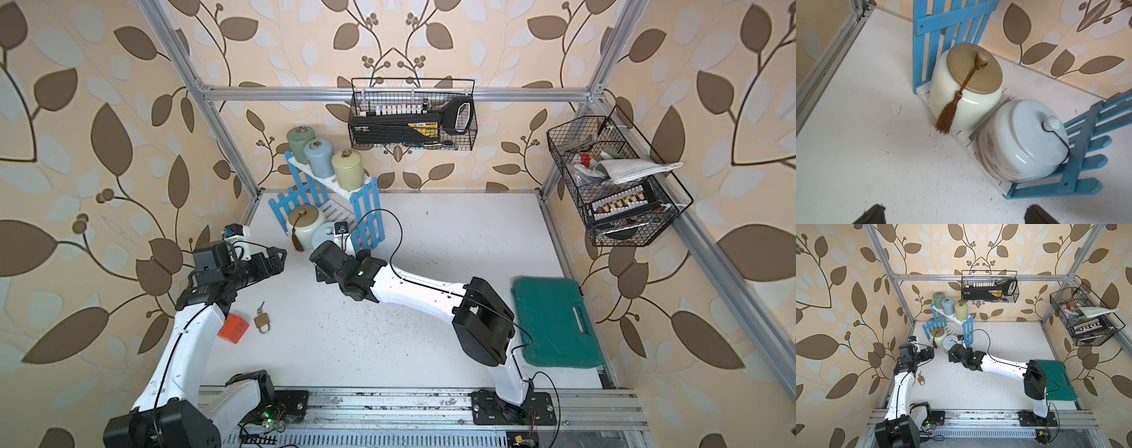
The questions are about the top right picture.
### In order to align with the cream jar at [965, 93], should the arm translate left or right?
Right

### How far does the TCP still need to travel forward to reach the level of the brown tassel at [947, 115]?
0.173 metres

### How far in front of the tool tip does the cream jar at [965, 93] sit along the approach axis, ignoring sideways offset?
0.163 metres

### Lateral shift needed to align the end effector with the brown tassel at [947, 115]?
Left by 0.016 metres

